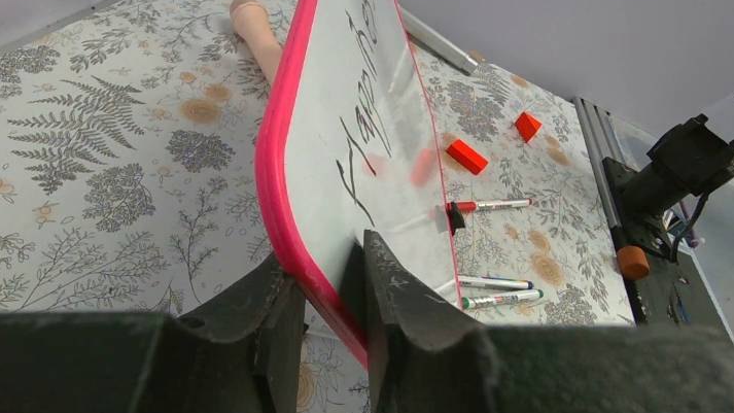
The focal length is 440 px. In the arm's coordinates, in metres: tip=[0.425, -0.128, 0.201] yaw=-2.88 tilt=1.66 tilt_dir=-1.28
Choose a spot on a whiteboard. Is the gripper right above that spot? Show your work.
Whiteboard: pixel (347, 158)
Where the gripper would land: (332, 241)
Gap right in the picture ≈ 0.001 m
Gap up in the picture ≈ 0.027 m
Picture right, in the arm's axes = (cos(yaw), sin(yaw)) = (cos(-2.88), sin(-2.88)) = (-0.966, -0.259)
Picture up, in the arm's axes = (-sin(yaw), cos(yaw)) = (0.259, -0.966)
Move = gap right · picture right + gap up · picture up = 0.001 · (-0.966, -0.259) + 0.027 · (0.259, -0.966) = (0.006, -0.026) m
New position = tip + move = (0.425, -0.128) + (0.006, -0.026) = (0.431, -0.154) m
Length of the move = √(0.006² + (-0.026)²) = 0.027 m
Lined up (within 0.02 m)? 0.027 ≥ 0.02, so no
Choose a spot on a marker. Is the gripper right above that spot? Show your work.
Marker: pixel (508, 299)
Where the gripper would land: (332, 241)
Gap right in the picture ≈ 0.240 m
Gap up in the picture ≈ 0.135 m (measured in the arm's xy plane; from this camera angle, the point appears below the landing spot)
Picture right, in the arm's axes = (cos(yaw), sin(yaw)) = (cos(-2.88), sin(-2.88)) = (-0.966, -0.259)
Picture up, in the arm's axes = (-sin(yaw), cos(yaw)) = (0.259, -0.966)
Move = gap right · picture right + gap up · picture up = 0.240 · (-0.966, -0.259) + 0.135 · (0.259, -0.966) = (-0.197, -0.193) m
New position = tip + move = (0.425, -0.128) + (-0.197, -0.193) = (0.228, -0.321) m
Length of the move = √((-0.197)² + (-0.193)²) = 0.276 m
Lined up (within 0.02 m)? 0.276 ≥ 0.02, so no
